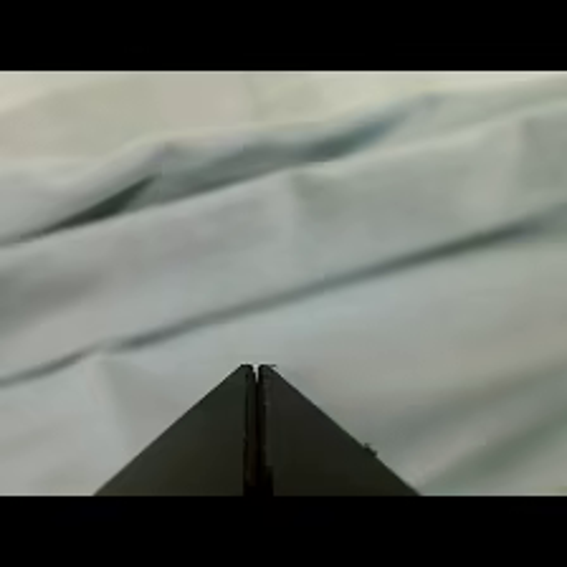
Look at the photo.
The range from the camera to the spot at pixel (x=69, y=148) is 23.7 cm.
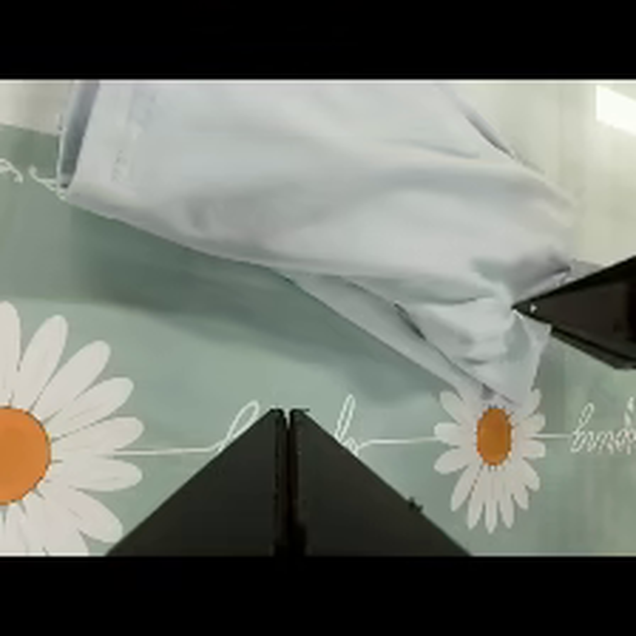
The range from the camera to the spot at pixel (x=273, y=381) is 35.3 cm.
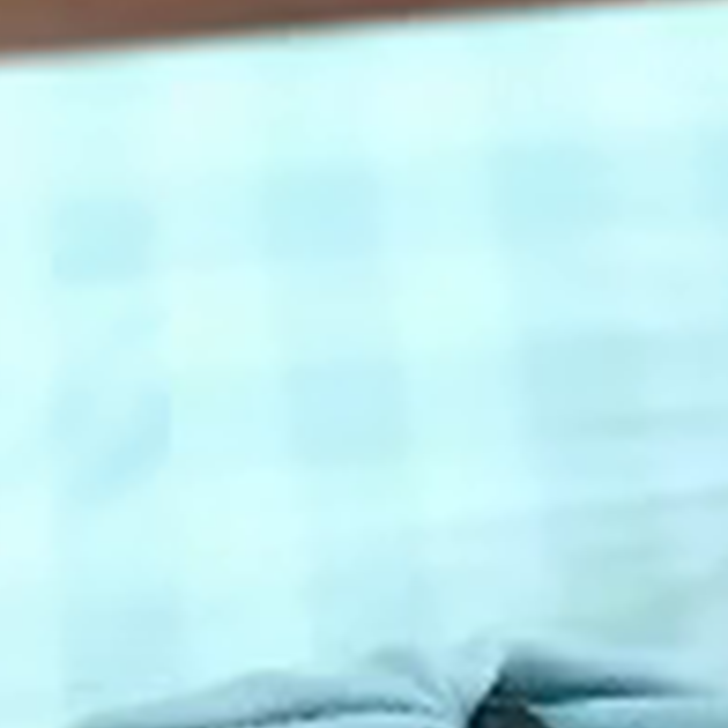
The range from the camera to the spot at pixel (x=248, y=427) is 57.4 cm.
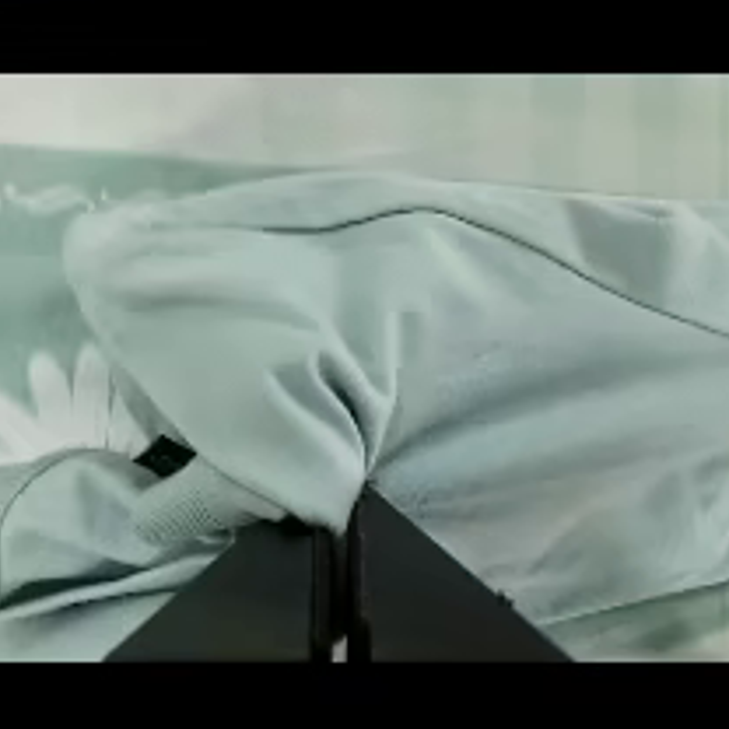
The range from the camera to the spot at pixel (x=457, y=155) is 41.9 cm.
